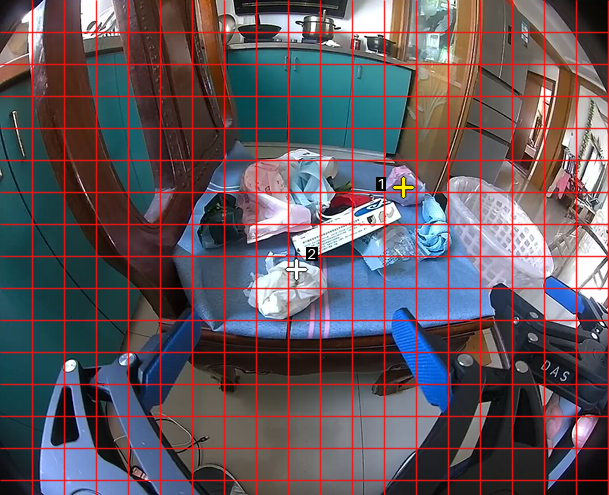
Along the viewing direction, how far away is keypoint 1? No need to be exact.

349 mm

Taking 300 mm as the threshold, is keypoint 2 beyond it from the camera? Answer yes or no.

No

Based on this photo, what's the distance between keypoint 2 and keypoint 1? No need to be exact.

253 mm

